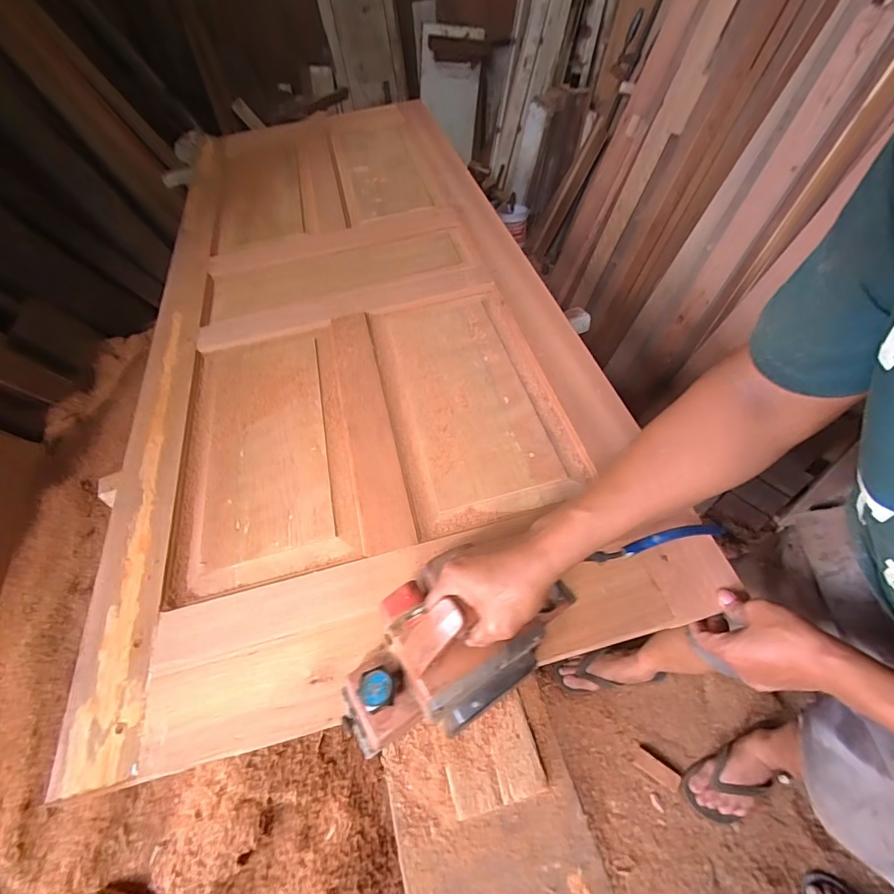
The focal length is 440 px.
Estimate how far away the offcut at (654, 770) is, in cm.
100.7
